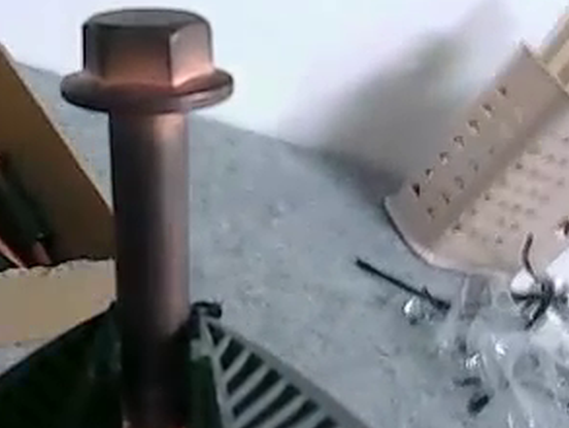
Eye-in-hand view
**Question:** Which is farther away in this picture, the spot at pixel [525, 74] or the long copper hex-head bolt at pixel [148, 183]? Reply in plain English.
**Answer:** Depth comparison of the spot at pixel [525, 74] and the long copper hex-head bolt at pixel [148, 183]: the farther is the spot at pixel [525, 74].

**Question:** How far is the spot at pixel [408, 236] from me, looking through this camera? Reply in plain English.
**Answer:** In this image, the depth of the spot at pixel [408, 236] is roughly 26.7in.

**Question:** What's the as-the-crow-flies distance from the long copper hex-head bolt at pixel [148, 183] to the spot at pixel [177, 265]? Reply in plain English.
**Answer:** The segment joining the long copper hex-head bolt at pixel [148, 183] and the spot at pixel [177, 265] has a length of 0.5in.

